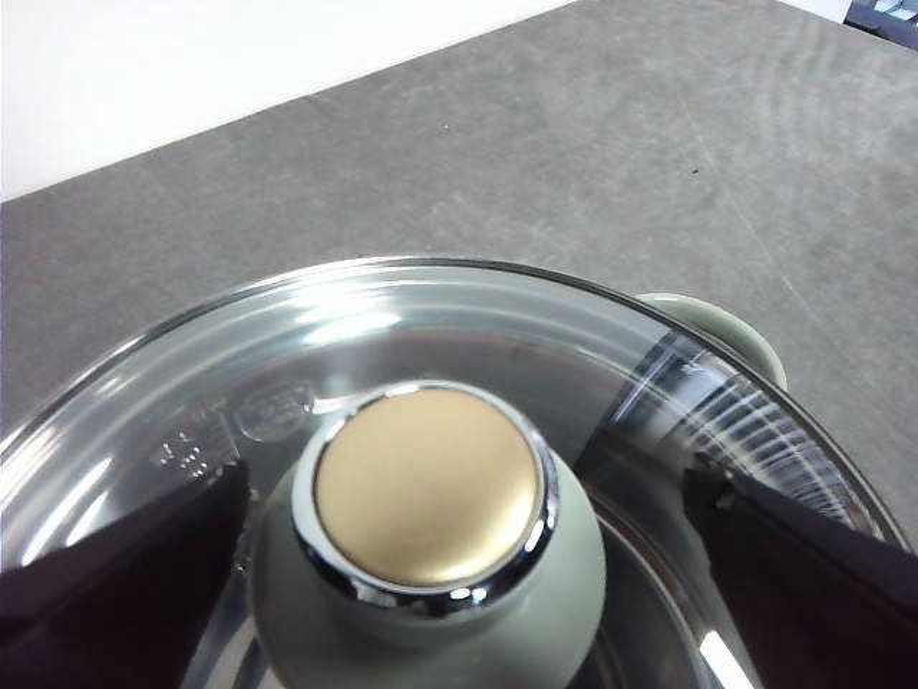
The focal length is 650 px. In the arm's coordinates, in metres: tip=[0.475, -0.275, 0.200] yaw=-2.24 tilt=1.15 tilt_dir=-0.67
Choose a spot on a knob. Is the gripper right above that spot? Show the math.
Knob: pixel (432, 495)
Where the gripper would land: (469, 477)
Gap right in the picture ≈ -0.006 m
Gap up in the picture ≈ -0.016 m
Picture right, in the arm's axes = (cos(yaw), sin(yaw)) = (cos(-2.24), sin(-2.24)) = (-0.620, -0.784)
Picture up, in the arm's axes = (-sin(yaw), cos(yaw)) = (0.784, -0.620)
Move = gap right × picture right + gap up × picture up = -0.006 × (-0.620, -0.784) + (-0.016) × (0.784, -0.620) = (-0.009, 0.015) m
Goal = tip + move = (0.475, -0.275) + (-0.009, 0.015) = (0.466, -0.260) m
Length of the move = √((-0.009)² + 0.015²) = 0.017 m
Lined up (within 0.02 m)? 0.017 < 0.02, so yes
